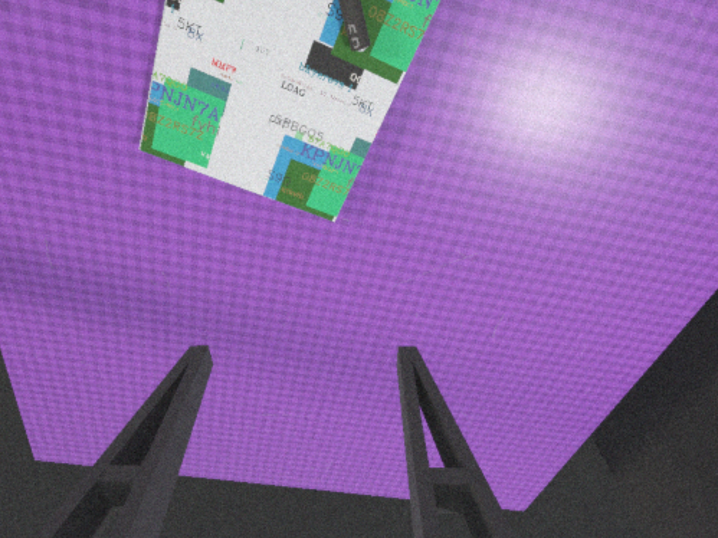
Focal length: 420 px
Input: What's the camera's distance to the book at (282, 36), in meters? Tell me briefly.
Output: The book at (282, 36) appears at a camera distance of 0.209 meters.
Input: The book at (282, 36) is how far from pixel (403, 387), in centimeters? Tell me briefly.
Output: The actual distance between pixel (403, 387) and the book at (282, 36) is close to 20.0 centimeters.
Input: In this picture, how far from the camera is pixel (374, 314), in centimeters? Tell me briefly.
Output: Pixel (374, 314) sits 33.6 centimeters from the camera.
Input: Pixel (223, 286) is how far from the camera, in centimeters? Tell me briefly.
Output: Pixel (223, 286) sits 31.5 centimeters from the camera.
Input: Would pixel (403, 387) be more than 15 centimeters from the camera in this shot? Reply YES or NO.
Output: NO
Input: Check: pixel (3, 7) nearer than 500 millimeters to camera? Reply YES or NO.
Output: YES
